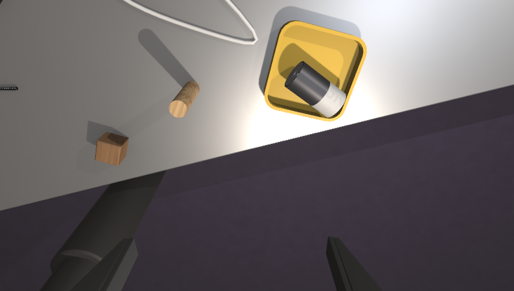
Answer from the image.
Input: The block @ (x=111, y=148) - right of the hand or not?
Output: Nope.
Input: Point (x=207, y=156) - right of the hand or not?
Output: Nope.
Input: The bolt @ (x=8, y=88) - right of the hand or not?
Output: Nope.
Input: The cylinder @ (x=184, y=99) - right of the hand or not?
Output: Nope.
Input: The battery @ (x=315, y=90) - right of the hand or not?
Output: Yep.
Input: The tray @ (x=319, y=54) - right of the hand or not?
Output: Yep.
